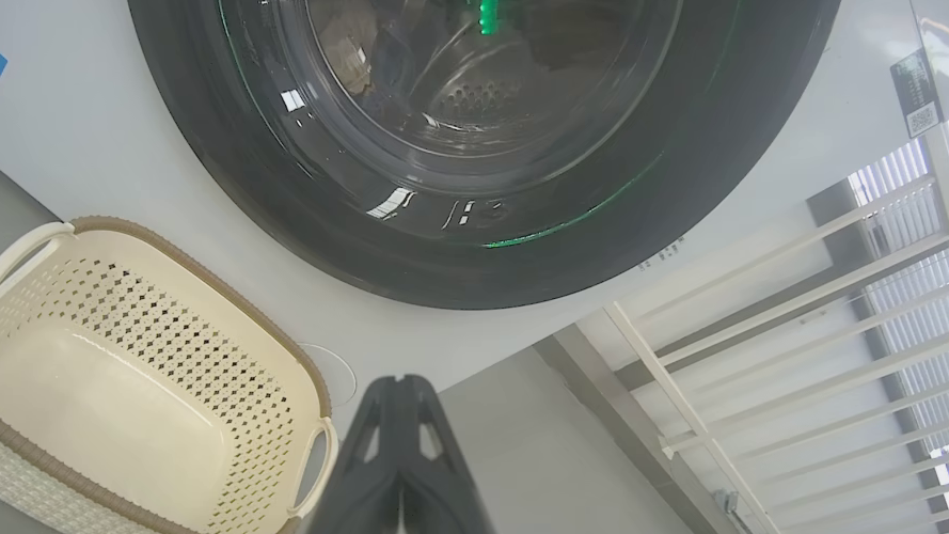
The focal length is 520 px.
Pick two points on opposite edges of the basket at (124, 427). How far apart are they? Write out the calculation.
True span: about 23.3 cm
Endpoints: (62, 532), (215, 277)
Span in the image = sqrt((215 - 62)^2 + (532 - 277)^2) = 297 px
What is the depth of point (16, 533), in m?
0.39
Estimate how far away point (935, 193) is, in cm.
112.3
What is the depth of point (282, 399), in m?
0.54
